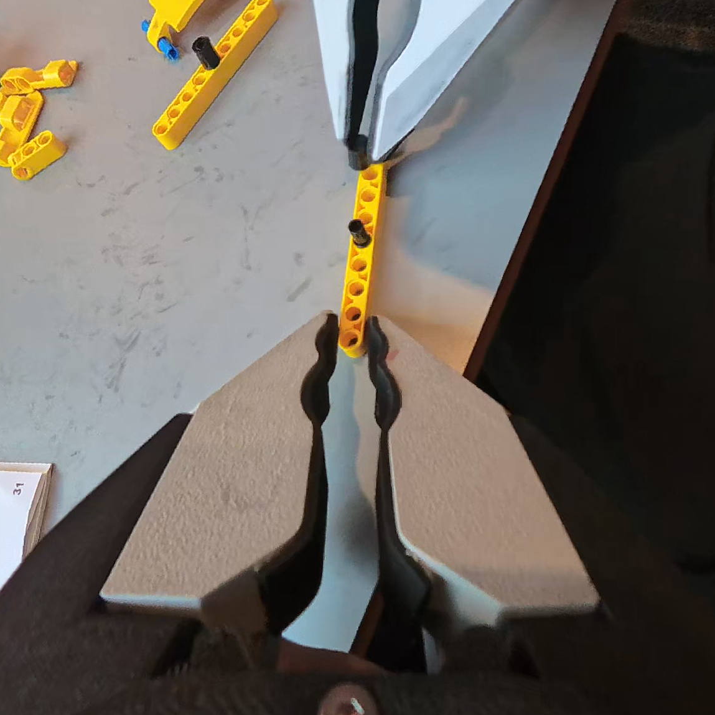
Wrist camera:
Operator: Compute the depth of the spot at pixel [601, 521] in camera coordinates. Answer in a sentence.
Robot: It's about 7.4 cm away.
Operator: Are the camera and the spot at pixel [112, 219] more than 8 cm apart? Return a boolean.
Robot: true
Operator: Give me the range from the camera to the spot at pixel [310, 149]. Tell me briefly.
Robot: 18.1 cm, roughly.
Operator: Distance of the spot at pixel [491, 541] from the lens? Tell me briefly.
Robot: 7.1 cm from the camera.
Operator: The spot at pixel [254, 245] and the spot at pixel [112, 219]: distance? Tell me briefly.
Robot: Looks like 6.3 cm.
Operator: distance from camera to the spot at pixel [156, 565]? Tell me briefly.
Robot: 6.8 cm or so.
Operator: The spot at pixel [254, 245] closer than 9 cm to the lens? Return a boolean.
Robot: false
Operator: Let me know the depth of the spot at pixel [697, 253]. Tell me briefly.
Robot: Somewhere near 21.0 cm.
